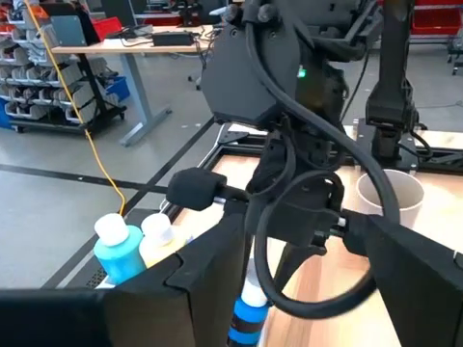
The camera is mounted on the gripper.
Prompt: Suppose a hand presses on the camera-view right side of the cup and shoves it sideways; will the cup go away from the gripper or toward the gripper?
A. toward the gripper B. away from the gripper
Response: A. toward the gripper

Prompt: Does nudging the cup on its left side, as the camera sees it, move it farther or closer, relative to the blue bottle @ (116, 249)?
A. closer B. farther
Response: B. farther

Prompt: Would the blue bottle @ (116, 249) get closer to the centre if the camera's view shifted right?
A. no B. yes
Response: A. no

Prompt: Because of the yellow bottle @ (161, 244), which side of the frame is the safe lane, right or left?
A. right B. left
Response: A. right

